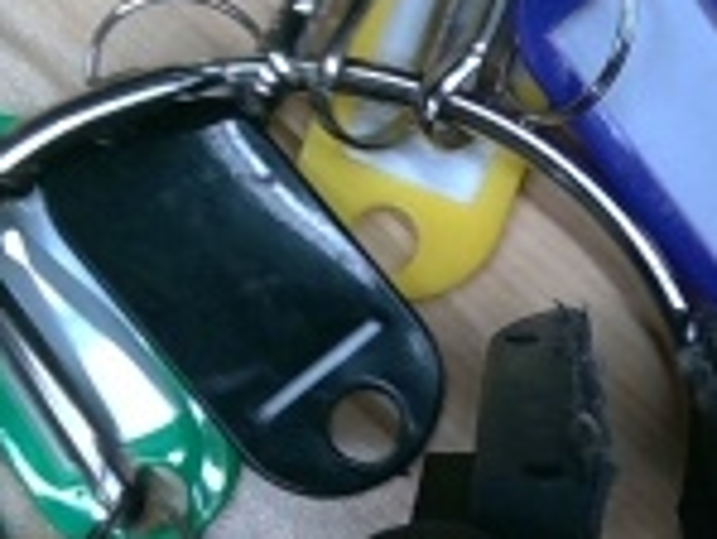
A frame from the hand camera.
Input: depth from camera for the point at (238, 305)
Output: Around 102 mm.
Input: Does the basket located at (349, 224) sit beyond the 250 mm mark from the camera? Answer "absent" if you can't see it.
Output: absent
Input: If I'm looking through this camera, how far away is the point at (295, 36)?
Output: Around 104 mm.
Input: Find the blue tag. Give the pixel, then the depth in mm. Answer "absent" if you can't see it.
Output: (690, 98), 101 mm
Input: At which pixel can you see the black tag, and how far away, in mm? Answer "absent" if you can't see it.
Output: (233, 305), 102 mm
